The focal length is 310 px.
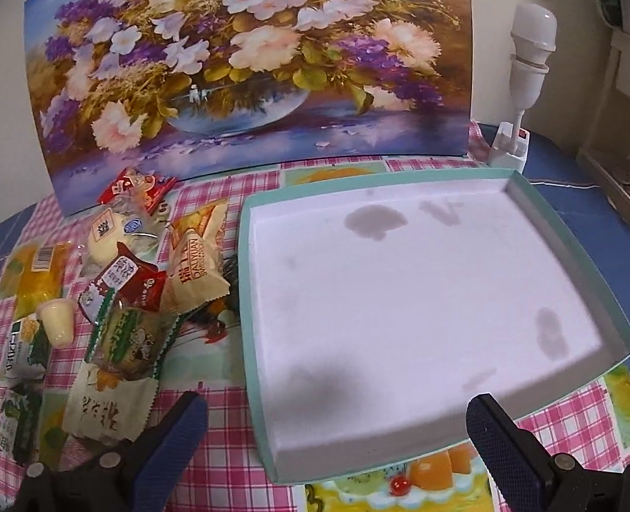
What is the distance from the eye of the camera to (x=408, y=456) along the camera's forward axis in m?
0.14

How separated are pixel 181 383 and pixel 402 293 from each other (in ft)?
0.58

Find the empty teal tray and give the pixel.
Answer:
(623, 330)

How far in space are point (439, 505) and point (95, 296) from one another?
30.7 centimetres

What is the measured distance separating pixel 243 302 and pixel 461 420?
162mm

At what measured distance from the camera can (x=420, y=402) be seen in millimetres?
169

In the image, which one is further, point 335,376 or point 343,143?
point 343,143

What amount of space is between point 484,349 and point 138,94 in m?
0.44

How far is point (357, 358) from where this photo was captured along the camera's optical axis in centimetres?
19.4

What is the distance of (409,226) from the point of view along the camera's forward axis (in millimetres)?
272

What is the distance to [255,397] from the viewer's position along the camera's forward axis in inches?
6.42

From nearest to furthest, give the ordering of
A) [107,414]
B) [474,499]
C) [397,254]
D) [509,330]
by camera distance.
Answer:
1. [474,499]
2. [107,414]
3. [509,330]
4. [397,254]

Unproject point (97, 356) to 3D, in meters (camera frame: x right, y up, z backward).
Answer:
(-0.173, -0.071, -0.192)

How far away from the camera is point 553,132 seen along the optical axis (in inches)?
16.92

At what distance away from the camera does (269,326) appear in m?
0.22

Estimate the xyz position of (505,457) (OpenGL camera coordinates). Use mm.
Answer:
(54, -55, -61)

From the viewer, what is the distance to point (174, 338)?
21.4cm

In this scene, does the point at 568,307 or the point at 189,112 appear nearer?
the point at 568,307
